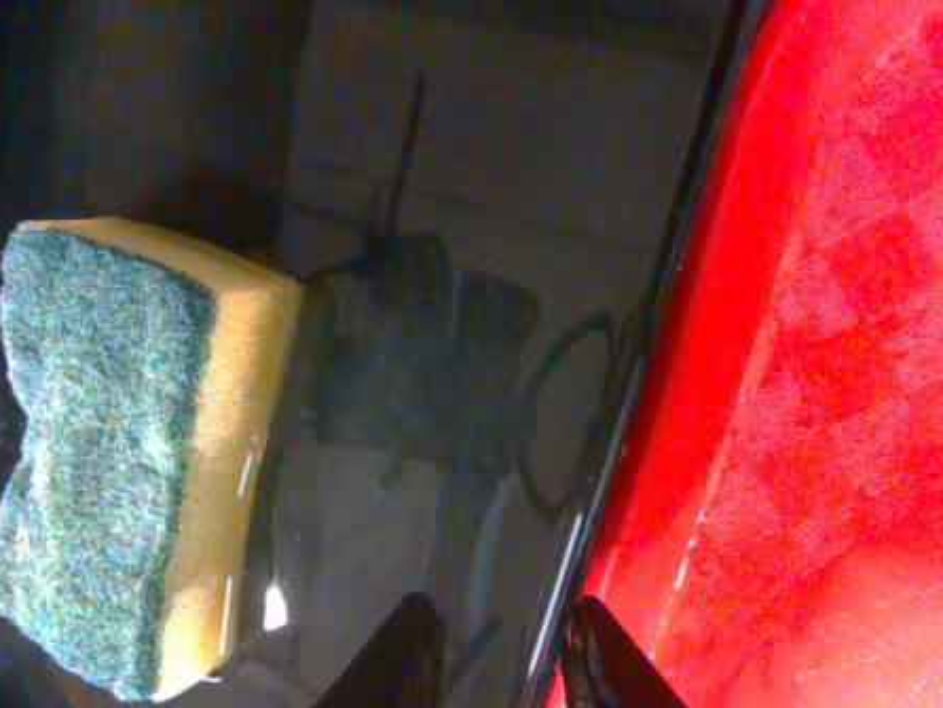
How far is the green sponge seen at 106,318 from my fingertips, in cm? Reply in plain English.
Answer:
The straight-line distance between the gripper tips and the green sponge seen at 106,318 is 9.3 centimetres.
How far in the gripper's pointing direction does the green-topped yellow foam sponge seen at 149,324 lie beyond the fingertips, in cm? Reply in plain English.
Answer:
The approach depth from the fingertips to the green-topped yellow foam sponge seen at 149,324 is about 4.6 centimetres.
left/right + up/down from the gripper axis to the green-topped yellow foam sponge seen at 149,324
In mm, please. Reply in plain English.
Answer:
To center the green-topped yellow foam sponge seen at 149,324 on the tool axis, the gripper moves 64 millimetres to the left and 28 millimetres up.
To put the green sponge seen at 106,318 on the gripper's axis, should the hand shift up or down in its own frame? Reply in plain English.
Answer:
To aim directly at the green sponge seen at 106,318, the end effector must shift, in its own frame, up.
